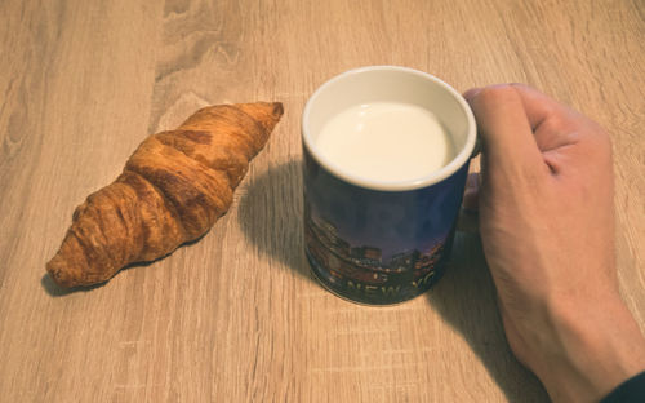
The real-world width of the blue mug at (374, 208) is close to 3.0 inches.
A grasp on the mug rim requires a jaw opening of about 3.1 inches.
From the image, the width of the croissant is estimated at 2.3 inches.
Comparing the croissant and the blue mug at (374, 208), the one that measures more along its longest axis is the croissant.
